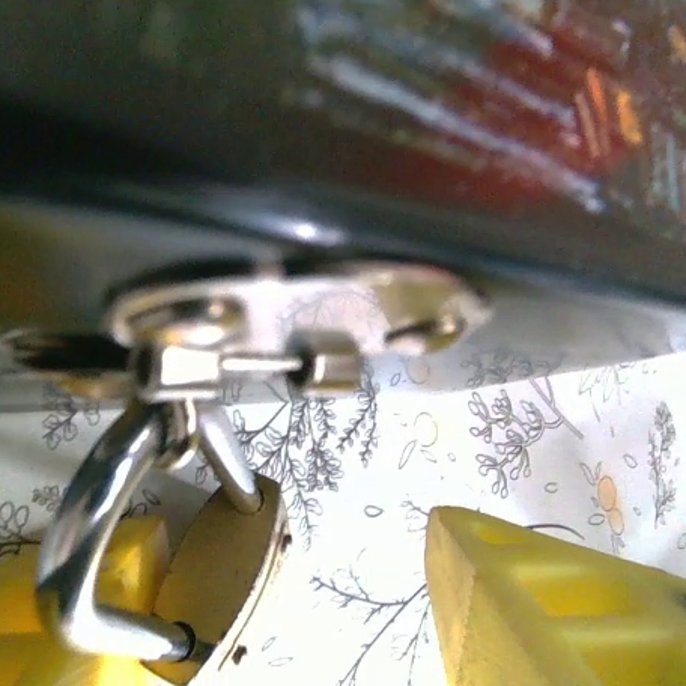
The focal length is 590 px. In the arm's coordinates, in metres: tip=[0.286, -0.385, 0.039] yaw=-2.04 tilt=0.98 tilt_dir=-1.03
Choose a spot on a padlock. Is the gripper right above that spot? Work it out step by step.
Padlock: at (209, 563)
Going straight down, the gripper lands at: (297, 540)
Gap right in the image ≈ -0.013 m
Gap up in the image ≈ -0.003 m
Image right, in the arm's axes = (cos(yaw), sin(yaw)) = (cos(-2.04), sin(-2.04)) = (-0.452, -0.892)
Image up, in the arm's axes = (-sin(yaw), cos(yaw)) = (0.892, -0.452)
Move = gap right × image right + gap up × image up = -0.013 × (-0.452, -0.892) + (-0.003) × (0.892, -0.452) = (0.003, 0.013) m
New position = tip + move = (0.286, -0.385) + (0.003, 0.013) = (0.289, -0.372) m
Length of the move = √(0.003² + 0.013²) = 0.013 m
Lined up (within 0.02 m)? 0.013 < 0.02, so yes
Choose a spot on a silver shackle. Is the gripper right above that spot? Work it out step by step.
Silver shackle: at (94, 521)
Going straight down, the gripper lands at: (297, 540)
Gap right in the image ≈ -0.042 m
Gap up in the image ≈ 0.002 m
Image right, in the arm's axes = (cos(yaw), sin(yaw)) = (cos(-2.04), sin(-2.04)) = (-0.452, -0.892)
Image up, in the arm's axes = (-sin(yaw), cos(yaw)) = (0.892, -0.452)
Move = gap right × image right + gap up × image up = -0.042 × (-0.452, -0.892) + 0.002 × (0.892, -0.452) = (0.021, 0.037) m
New position = tip + move = (0.286, -0.385) + (0.021, 0.037) = (0.307, -0.348) m
Length of the move = √(0.021² + 0.037²) = 0.043 m
Lined up (within 0.02 m)? 0.043 ≥ 0.02, so no
